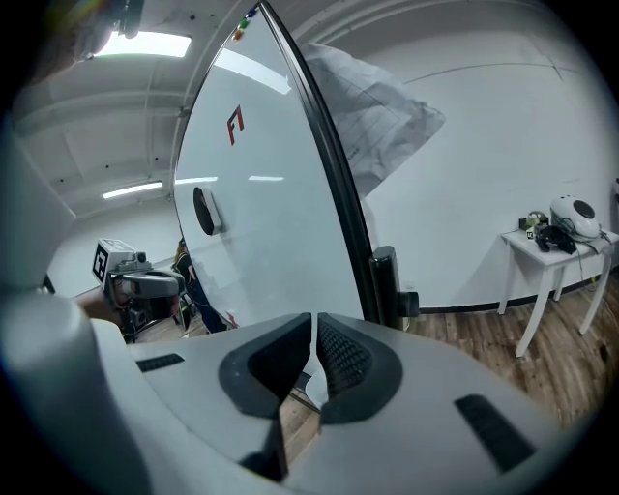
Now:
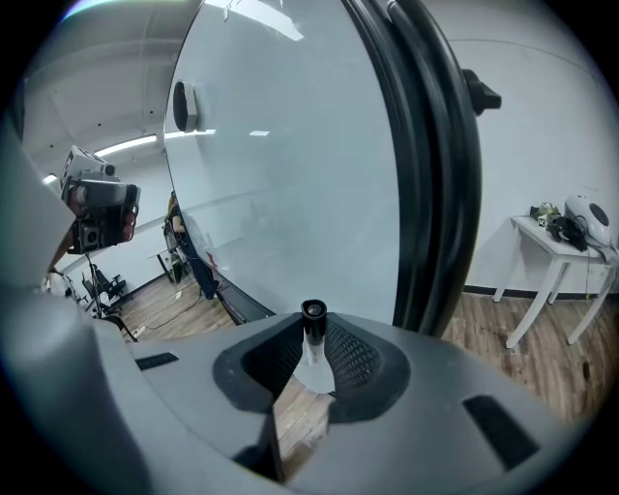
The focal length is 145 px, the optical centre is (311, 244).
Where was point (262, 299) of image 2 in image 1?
hidden
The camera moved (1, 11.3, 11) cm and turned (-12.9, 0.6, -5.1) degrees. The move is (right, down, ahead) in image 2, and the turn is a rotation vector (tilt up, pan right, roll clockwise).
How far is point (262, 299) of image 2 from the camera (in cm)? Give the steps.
In image 1: hidden, so can't triangulate
Depth by eye: about 29.4 cm
